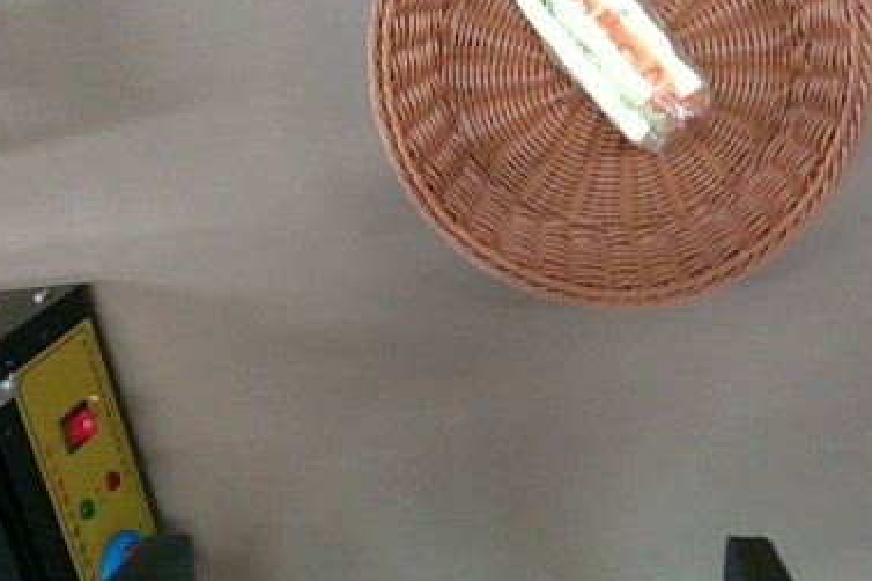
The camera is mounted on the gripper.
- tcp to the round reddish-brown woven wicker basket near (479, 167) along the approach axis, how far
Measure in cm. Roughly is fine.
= 44
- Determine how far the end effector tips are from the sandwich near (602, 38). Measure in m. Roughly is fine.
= 0.36
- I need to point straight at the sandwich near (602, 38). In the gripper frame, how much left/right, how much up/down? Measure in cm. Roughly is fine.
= 5 right, then 12 up
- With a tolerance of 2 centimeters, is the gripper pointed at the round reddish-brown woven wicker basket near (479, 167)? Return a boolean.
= false
